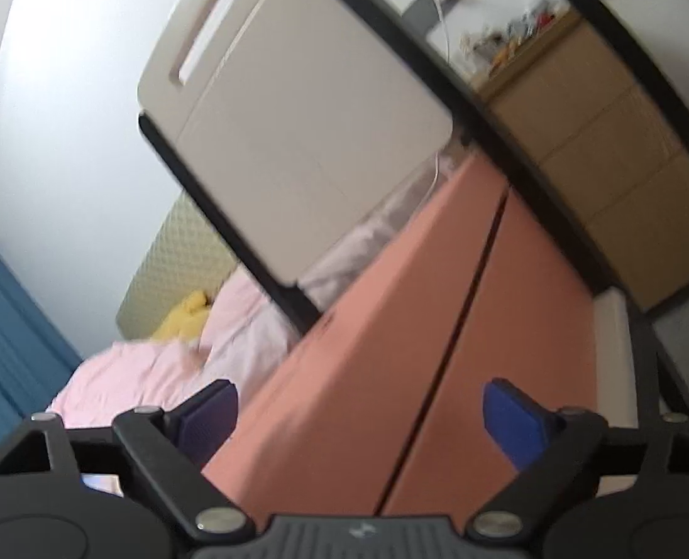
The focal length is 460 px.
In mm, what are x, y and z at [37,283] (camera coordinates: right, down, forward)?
(-2042, 31, 2636)

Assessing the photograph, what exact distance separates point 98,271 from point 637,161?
2341mm

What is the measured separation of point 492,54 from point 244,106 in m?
0.791

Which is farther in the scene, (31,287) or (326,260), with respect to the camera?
(31,287)

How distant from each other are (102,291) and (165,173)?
94.4 cm

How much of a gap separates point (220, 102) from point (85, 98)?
1674mm

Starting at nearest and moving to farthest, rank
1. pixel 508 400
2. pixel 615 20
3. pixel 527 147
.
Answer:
pixel 508 400, pixel 615 20, pixel 527 147

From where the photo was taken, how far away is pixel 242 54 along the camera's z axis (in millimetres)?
440

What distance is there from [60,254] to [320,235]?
242.6 cm

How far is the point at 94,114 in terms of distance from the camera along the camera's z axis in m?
1.720

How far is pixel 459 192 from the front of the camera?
0.299 metres

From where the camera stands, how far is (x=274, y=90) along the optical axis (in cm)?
44.0

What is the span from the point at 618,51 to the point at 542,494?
1.080 ft

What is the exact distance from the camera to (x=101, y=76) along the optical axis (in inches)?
63.47

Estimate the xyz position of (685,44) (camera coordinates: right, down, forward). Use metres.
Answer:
(0.848, -0.589, 0.828)

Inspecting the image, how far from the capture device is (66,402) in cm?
121.1

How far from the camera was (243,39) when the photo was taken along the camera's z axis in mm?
430

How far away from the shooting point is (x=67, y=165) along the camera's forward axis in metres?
1.945

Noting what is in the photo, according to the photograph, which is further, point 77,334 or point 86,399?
point 77,334

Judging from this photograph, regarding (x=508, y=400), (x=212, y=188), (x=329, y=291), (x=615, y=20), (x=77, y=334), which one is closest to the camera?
(x=508, y=400)

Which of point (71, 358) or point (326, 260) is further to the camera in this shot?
point (71, 358)

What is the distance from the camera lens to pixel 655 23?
0.842m

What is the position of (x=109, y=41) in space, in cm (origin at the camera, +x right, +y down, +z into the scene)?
(-94.1, -93.8, 151.6)
